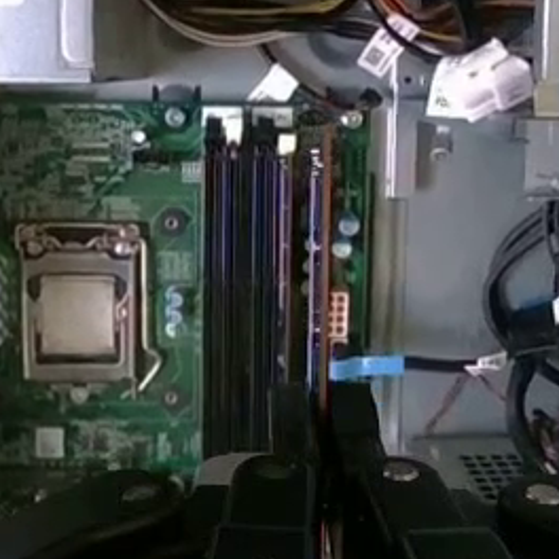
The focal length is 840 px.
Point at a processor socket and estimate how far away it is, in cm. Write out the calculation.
Position in the image: (85, 295)
Opposite edges: (80, 223), (80, 382)
Size in the image = 382 - 223 = 159 px
Physical size ≈ 6.6 cm
Distance from the camera = focal length × physical size / size in the image = 840 × 6.6 / 159 = 34.9 cm
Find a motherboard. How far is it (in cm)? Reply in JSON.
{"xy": [43, 291], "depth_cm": 34.0}
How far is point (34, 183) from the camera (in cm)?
34.1
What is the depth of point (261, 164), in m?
0.335
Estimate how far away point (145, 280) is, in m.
0.344
